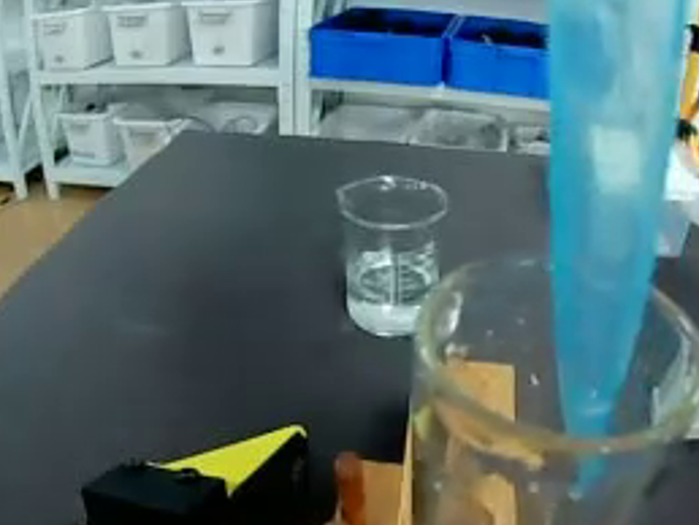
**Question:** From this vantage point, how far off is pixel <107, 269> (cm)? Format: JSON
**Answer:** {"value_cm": 42.9}

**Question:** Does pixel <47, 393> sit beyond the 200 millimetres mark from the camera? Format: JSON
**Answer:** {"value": true}

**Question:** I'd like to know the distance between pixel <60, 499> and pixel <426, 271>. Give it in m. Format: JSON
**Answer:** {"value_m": 0.249}

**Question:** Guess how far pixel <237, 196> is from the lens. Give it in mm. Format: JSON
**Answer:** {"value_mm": 529}

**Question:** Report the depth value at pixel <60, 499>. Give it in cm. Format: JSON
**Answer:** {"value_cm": 25.2}

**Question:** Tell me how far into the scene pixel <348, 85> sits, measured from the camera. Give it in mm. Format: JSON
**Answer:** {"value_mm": 1724}

